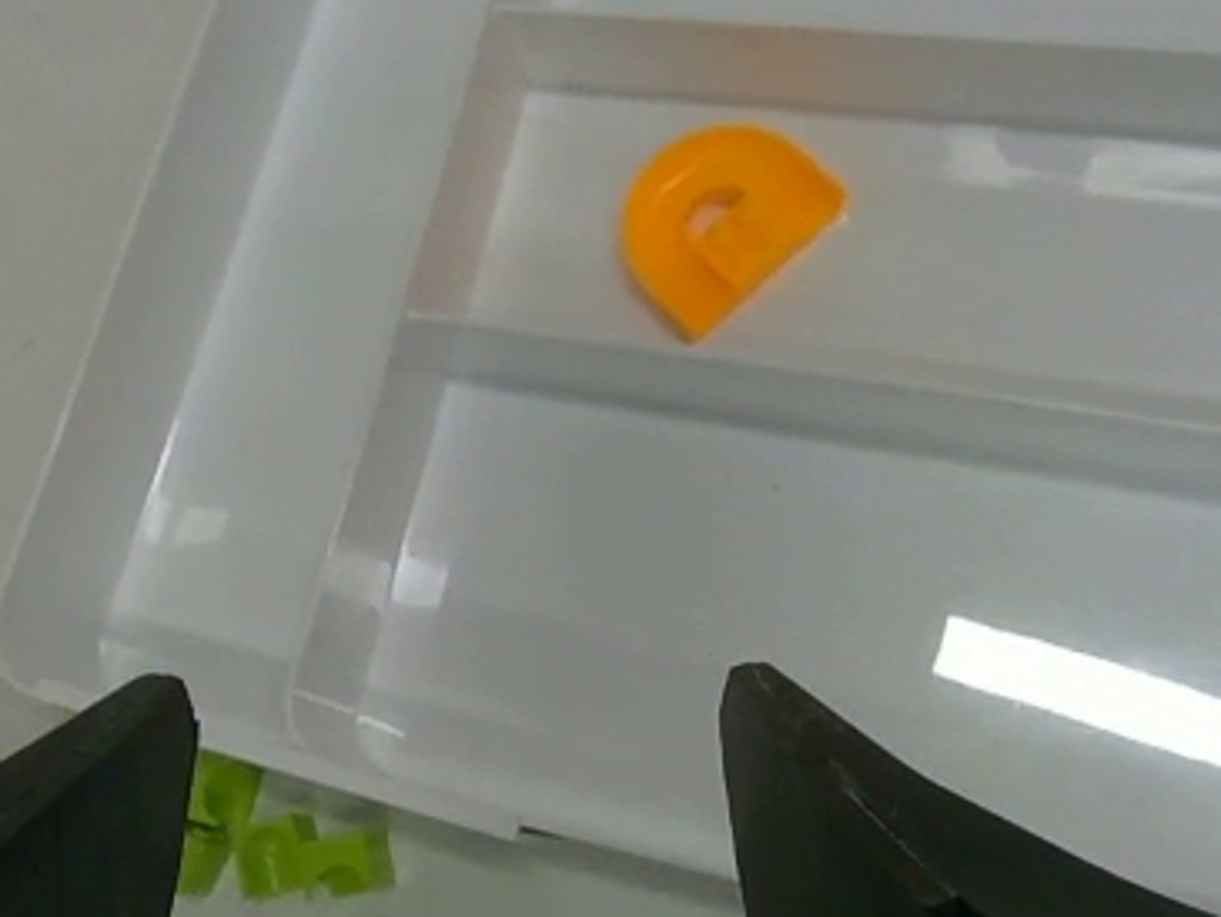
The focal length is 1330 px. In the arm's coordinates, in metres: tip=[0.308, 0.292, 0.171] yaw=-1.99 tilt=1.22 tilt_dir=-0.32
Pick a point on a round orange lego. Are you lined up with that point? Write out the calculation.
Round orange lego: at (730, 202)
Going straight down, the gripper lands at: (673, 829)
Offset right in the picture ≈ 0.023 m
Offset up in the picture ≈ 0.144 m
Picture right, in the arm's axes = (cos(yaw), sin(yaw)) = (cos(-1.99), sin(-1.99)) = (-0.407, -0.913)
Picture up, in the arm's axes = (-sin(yaw), cos(yaw)) = (0.913, -0.407)
Move = offset right × picture right + offset up × picture up = 0.023 × (-0.407, -0.913) + 0.144 × (0.913, -0.407) = (0.122, -0.080) m
Goal = tip + move = (0.308, 0.292) + (0.122, -0.080) = (0.430, 0.212) m
Distance to move = √(0.122² + (-0.080)²) = 0.146 m
Lined up (within 0.02 m)? 0.146 ≥ 0.02, so no
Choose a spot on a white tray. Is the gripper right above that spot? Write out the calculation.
White tray: at (1132, 466)
Going straight down, the gripper lands at: (673, 829)
Offset right in the picture ≈ 0.100 m
Offset up in the picture ≈ 0.070 m
Picture right, in the arm's axes = (cos(yaw), sin(yaw)) = (cos(-1.99), sin(-1.99)) = (-0.407, -0.913)
Picture up, in the arm's axes = (-sin(yaw), cos(yaw)) = (0.913, -0.407)
Move = offset right × picture right + offset up × picture up = 0.100 × (-0.407, -0.913) + 0.070 × (0.913, -0.407) = (0.023, -0.120) m
Goal = tip + move = (0.308, 0.292) + (0.023, -0.120) = (0.331, 0.172) m
Distance to move = √(0.023² + (-0.120)²) = 0.122 m
Lined up (within 0.02 m)? 0.122 ≥ 0.02, so no
